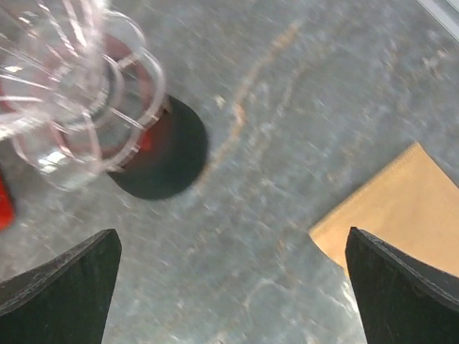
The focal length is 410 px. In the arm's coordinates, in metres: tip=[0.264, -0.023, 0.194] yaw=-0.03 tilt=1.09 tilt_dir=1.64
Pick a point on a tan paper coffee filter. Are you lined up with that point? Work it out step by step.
Tan paper coffee filter: pixel (409, 207)
Going straight down, the gripper lands at: (276, 258)
Offset right in the picture ≈ 0.105 m
Offset up in the picture ≈ 0.037 m
Picture right, in the arm's axes = (cos(yaw), sin(yaw)) = (cos(-0.03), sin(-0.03)) = (1.000, -0.030)
Picture up, in the arm's axes = (-sin(yaw), cos(yaw)) = (0.030, 1.000)
Move = offset right · picture right + offset up · picture up = 0.105 · (1.000, -0.030) + 0.037 · (0.030, 1.000) = (0.106, 0.034) m
Target = tip + move = (0.264, -0.023) + (0.106, 0.034) = (0.370, 0.011) m
Distance to move = √(0.106² + 0.034²) = 0.111 m
Lined up (within 0.02 m)? 0.111 ≥ 0.02, so no
